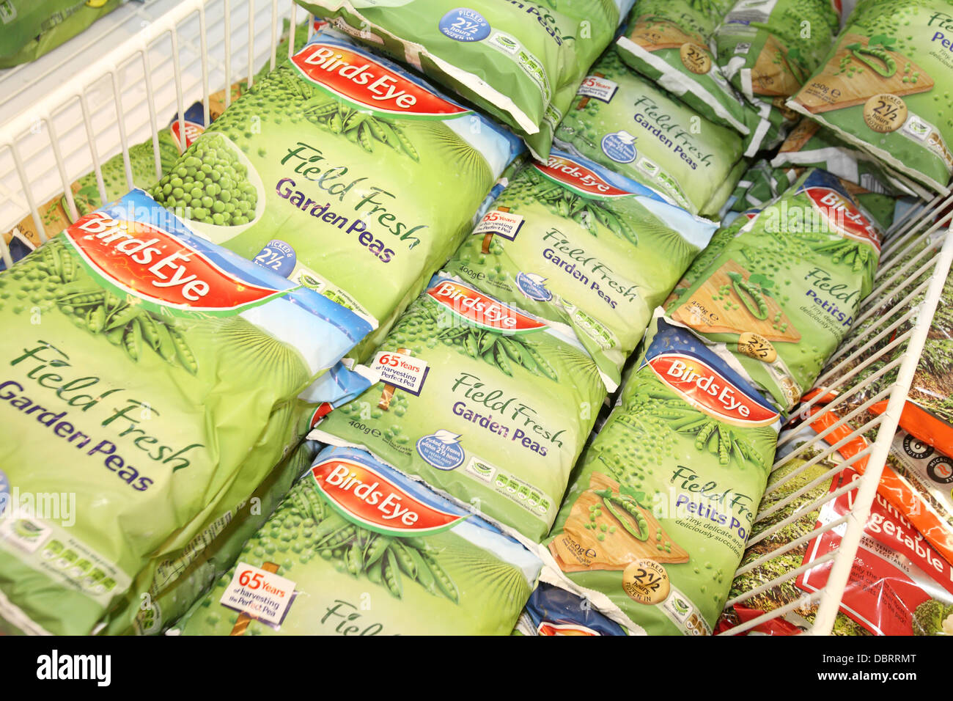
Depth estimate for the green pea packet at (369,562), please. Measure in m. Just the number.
0.54

